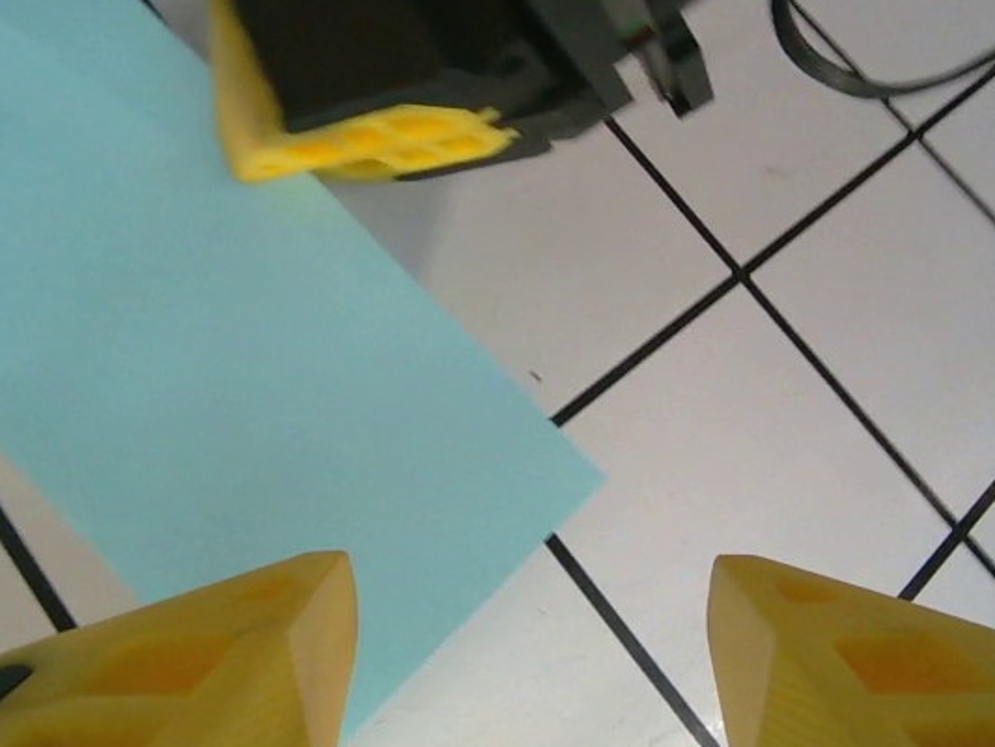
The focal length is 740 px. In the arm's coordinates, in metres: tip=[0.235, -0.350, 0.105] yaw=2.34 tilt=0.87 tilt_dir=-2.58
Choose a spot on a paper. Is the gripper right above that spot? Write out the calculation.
Paper: pixel (189, 346)
Where the gripper would land: (433, 602)
Error right in the image ≈ -0.067 m
Error up in the image ≈ 0.060 m
Image right, in the arm's axes = (cos(yaw), sin(yaw)) = (cos(2.34), sin(2.34)) = (-0.696, 0.718)
Image up, in the arm's axes = (-sin(yaw), cos(yaw)) = (-0.718, -0.696)
Move = error right · image right + error up · image up = -0.067 · (-0.696, 0.718) + 0.060 · (-0.718, -0.696) = (0.004, -0.090) m
New position = tip + move = (0.235, -0.350) + (0.004, -0.090) = (0.239, -0.440) m
Distance to move = √(0.004² + (-0.090)²) = 0.090 m
Lined up (within 0.02 m)? 0.090 ≥ 0.02, so no
